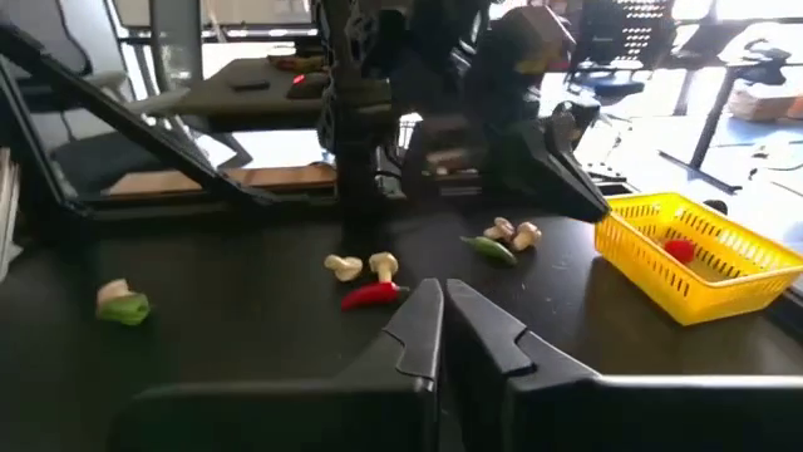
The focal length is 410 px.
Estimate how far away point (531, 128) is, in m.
0.28
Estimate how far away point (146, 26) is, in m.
2.42
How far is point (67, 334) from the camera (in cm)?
34.1
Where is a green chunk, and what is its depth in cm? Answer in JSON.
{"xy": [486, 246], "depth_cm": 44.8}
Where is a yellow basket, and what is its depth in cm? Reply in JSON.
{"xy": [684, 286], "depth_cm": 33.7}
